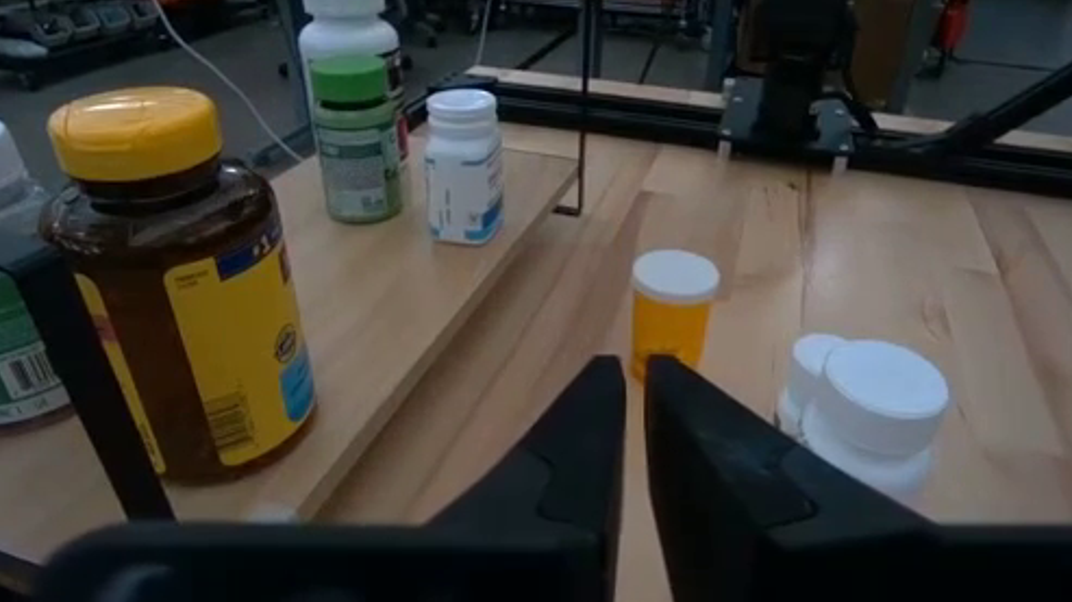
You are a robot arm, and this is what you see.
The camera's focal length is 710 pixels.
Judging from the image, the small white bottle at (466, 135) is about 3.5 inches long.
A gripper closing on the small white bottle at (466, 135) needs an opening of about 1.7 inches.
